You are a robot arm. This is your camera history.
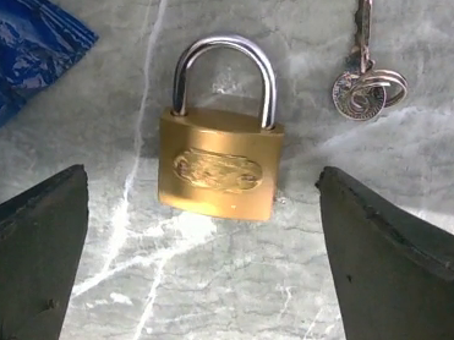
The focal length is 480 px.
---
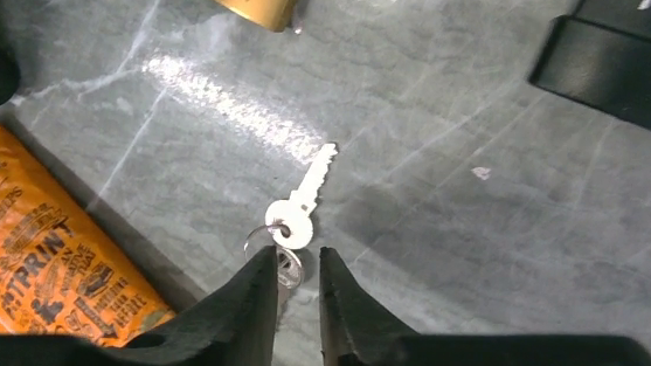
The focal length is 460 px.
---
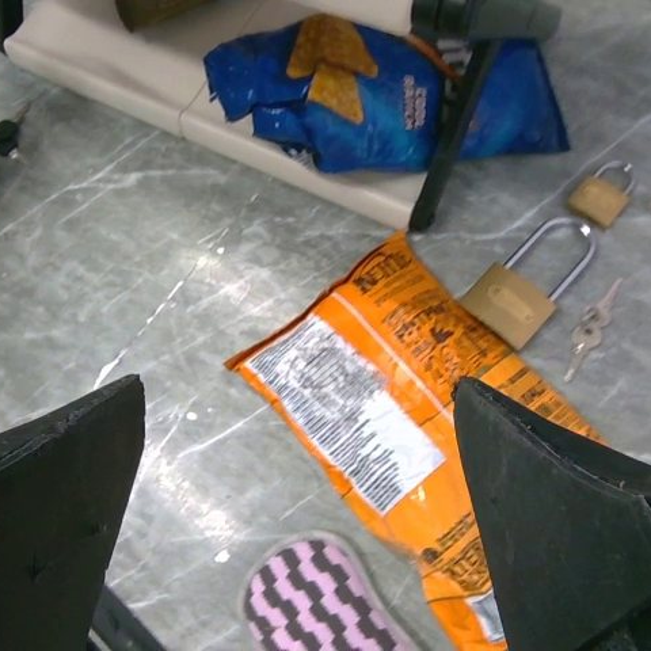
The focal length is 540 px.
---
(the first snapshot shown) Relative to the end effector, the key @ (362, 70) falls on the right.
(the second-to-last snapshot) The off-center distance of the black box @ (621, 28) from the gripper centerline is 0.072 metres to the right.
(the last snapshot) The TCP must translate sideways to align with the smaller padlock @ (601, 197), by 0.224 metres to the right.
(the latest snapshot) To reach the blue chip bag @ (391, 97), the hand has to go right.
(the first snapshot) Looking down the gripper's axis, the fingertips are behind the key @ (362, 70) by 0.014 metres.
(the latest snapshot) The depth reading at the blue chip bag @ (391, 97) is 0.376 metres.
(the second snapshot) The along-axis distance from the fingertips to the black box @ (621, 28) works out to 0.011 metres.
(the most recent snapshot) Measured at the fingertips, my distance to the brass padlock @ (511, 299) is 0.288 metres.
